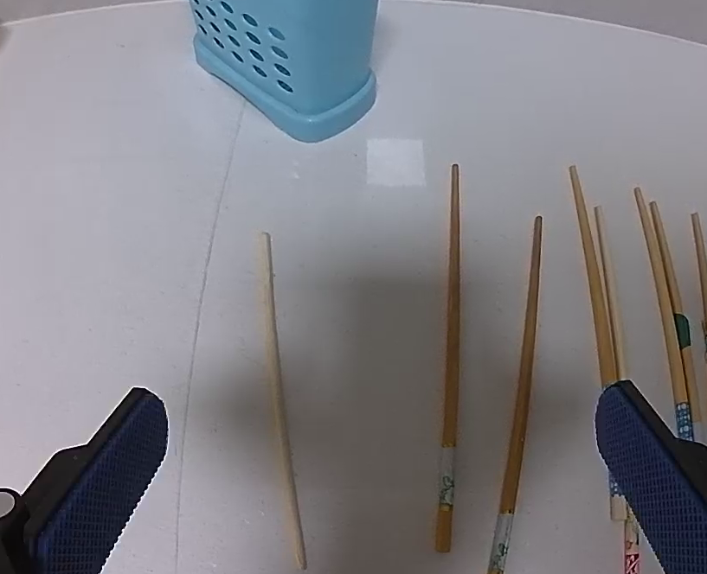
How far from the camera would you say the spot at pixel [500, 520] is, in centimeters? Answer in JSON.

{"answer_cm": 25.1}

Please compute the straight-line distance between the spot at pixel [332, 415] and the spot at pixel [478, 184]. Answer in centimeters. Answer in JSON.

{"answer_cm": 18.1}

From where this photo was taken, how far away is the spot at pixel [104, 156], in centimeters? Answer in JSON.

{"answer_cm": 35.6}

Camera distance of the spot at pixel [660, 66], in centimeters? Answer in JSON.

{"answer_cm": 42.0}

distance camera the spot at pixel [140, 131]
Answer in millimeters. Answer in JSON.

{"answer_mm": 366}

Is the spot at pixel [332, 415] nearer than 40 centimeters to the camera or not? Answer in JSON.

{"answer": true}

